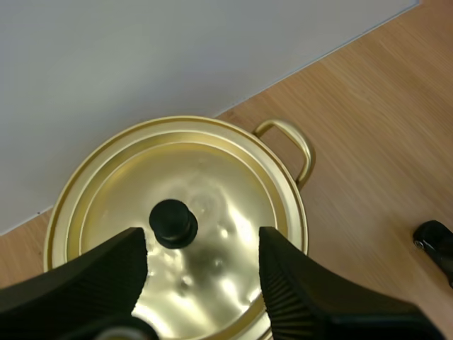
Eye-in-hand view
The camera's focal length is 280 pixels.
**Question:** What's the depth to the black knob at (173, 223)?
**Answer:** It's 15.8 centimetres away.

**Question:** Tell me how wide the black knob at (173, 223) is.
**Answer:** Roughly 2.5 centimetres.

